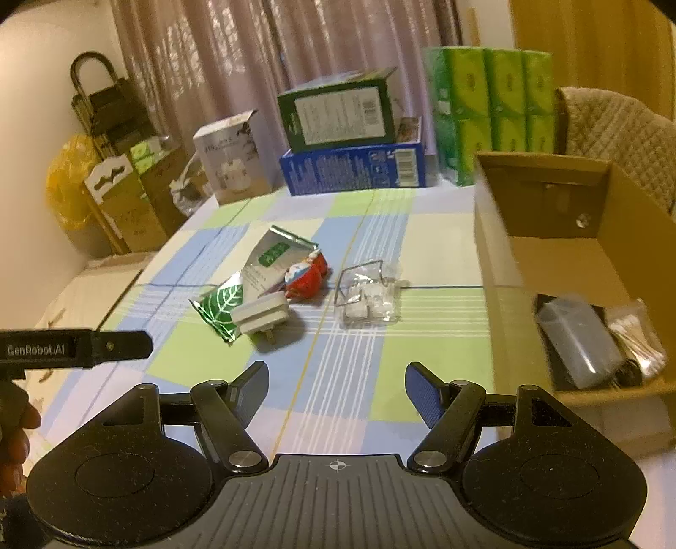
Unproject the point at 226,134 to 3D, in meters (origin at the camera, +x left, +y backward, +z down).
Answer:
(0.230, -0.579, -0.332)

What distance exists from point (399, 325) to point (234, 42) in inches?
65.95

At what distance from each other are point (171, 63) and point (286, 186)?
1497 mm

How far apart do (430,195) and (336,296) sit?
30.2cm

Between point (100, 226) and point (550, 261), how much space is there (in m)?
1.78

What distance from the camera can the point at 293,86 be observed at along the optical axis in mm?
1319

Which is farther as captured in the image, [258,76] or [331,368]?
[258,76]

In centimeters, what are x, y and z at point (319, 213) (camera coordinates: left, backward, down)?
(3.1, -56.5, -14.5)

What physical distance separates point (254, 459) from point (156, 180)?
1.40 m

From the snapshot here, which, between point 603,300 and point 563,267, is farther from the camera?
point 563,267

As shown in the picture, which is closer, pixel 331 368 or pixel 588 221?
pixel 331 368

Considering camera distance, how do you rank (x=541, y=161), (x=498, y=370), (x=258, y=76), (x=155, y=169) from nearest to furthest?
(x=498, y=370)
(x=541, y=161)
(x=155, y=169)
(x=258, y=76)

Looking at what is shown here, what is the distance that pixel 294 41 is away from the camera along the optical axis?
1.16m

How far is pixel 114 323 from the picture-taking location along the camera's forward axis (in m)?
0.46

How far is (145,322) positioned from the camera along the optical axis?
0.44 meters

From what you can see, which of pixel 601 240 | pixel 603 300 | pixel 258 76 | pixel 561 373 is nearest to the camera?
pixel 561 373

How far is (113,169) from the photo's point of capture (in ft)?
4.09

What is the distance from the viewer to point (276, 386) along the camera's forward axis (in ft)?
1.03

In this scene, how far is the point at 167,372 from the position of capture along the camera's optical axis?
1.167ft

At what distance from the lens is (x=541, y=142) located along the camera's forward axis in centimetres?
48.9

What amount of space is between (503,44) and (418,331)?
2.440 feet

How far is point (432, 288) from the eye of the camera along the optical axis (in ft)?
1.22

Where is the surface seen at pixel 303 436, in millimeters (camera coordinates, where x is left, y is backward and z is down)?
(29, -265, 130)
